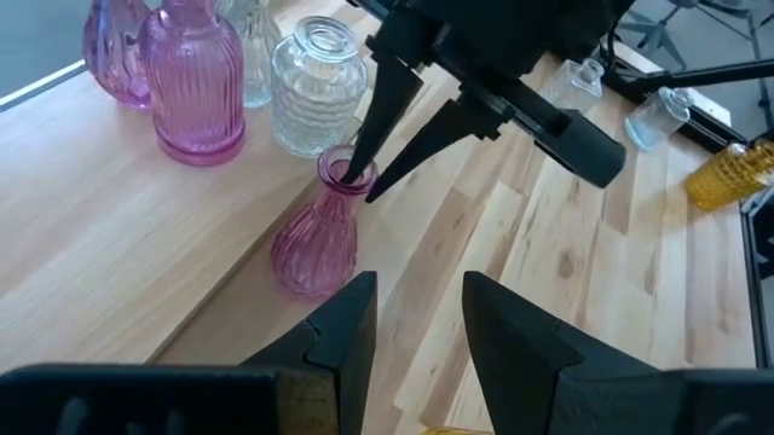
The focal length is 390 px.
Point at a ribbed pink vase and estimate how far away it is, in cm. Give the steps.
Position in the image: (189, 40)
Edge pixels: (150, 87), (242, 75)
Apparent size = sqrt((242 - 150)^2 + (87 - 75)^2) = 93 px
Real size ≈ 5.7 cm
Distance = focal length * real size / apparent size = 390 * 5.7 / 93 = 23.9 cm
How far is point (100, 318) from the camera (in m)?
0.23
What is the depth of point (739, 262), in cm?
53.1
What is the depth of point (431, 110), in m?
0.49
